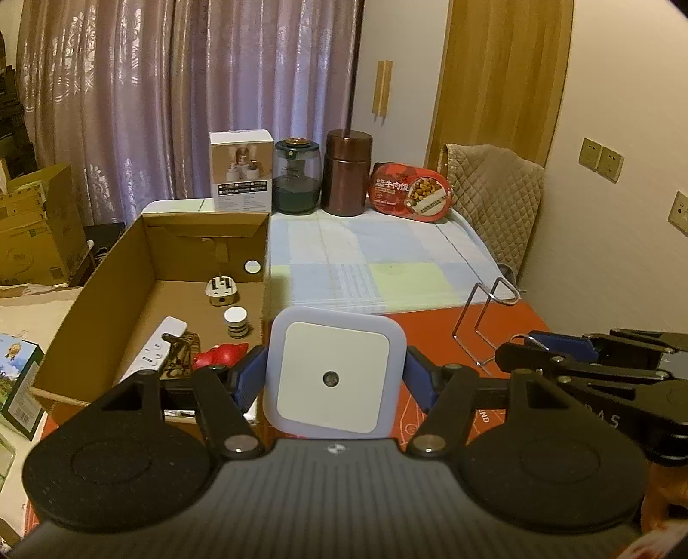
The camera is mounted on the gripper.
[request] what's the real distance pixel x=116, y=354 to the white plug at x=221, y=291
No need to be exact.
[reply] 19 cm
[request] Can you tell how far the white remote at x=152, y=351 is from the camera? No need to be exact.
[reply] 35 cm
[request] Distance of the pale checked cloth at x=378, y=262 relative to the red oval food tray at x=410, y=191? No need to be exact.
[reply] 25 cm
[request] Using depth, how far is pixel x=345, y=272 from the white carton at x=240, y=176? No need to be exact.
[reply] 30 cm
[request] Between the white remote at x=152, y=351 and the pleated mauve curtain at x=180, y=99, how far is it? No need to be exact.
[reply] 128 cm
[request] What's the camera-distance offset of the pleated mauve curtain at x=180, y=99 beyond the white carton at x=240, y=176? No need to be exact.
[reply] 53 cm
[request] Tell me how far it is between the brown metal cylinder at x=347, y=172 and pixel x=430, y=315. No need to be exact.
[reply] 38 cm
